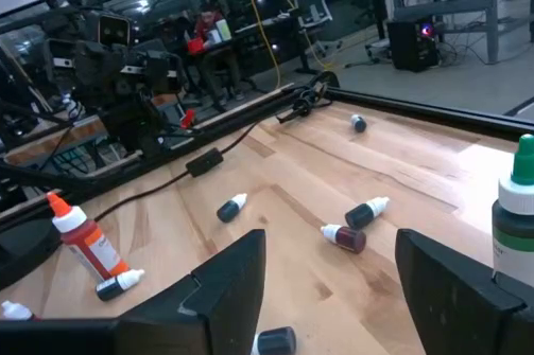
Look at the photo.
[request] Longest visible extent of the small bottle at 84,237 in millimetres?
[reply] 109
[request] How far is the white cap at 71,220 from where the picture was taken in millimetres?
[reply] 346
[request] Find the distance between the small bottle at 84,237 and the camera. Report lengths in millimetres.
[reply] 354
